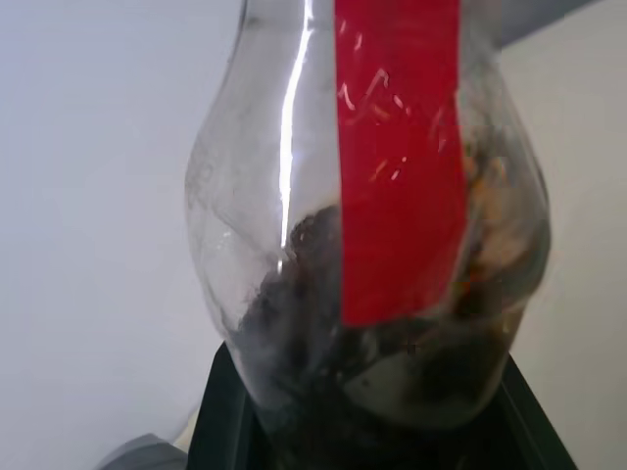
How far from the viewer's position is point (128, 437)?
0.462m

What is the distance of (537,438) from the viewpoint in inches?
2.49

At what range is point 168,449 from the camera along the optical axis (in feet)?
1.491

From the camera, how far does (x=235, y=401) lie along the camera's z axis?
0.222 ft

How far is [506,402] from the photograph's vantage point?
70 mm
